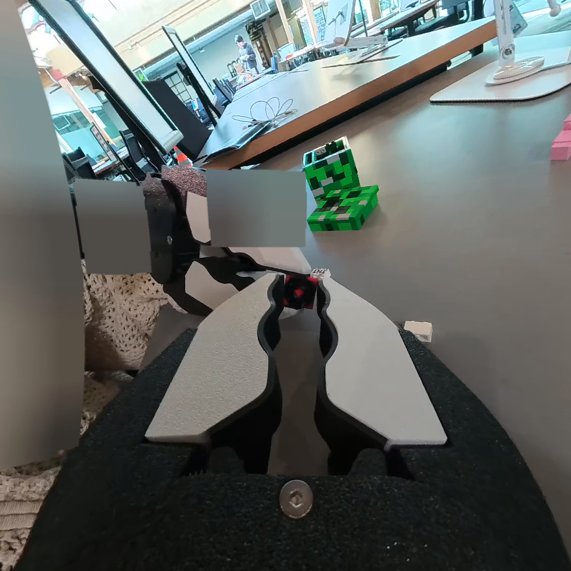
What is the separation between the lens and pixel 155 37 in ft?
17.555

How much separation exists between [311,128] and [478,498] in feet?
2.468

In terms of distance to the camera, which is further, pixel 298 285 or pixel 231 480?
pixel 298 285

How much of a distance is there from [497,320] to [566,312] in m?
0.033

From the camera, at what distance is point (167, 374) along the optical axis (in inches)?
3.04

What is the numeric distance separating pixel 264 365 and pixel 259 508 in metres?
0.036

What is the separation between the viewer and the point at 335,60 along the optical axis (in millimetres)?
1429

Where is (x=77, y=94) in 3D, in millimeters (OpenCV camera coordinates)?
(-3461, -3160, 5192)

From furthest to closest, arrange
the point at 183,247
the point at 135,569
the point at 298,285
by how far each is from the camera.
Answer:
the point at 183,247 > the point at 298,285 > the point at 135,569

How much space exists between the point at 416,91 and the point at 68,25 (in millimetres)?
649

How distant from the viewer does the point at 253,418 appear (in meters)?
0.066

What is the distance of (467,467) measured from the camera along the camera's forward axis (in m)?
0.054

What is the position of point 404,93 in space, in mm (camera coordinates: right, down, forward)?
(271, -430, 661)

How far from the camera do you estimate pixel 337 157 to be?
1.226 ft

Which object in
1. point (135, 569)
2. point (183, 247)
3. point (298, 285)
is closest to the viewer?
point (135, 569)

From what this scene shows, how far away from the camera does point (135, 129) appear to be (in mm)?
647

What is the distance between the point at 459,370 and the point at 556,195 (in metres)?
0.184

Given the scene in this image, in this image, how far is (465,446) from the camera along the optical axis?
0.058m

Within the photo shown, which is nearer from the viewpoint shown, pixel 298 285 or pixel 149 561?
pixel 149 561

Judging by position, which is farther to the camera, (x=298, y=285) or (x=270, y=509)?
(x=298, y=285)

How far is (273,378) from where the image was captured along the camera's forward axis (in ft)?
0.246

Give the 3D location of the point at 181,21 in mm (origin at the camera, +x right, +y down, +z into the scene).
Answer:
(-1772, -4518, 5323)

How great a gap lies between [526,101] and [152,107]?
72.0 cm
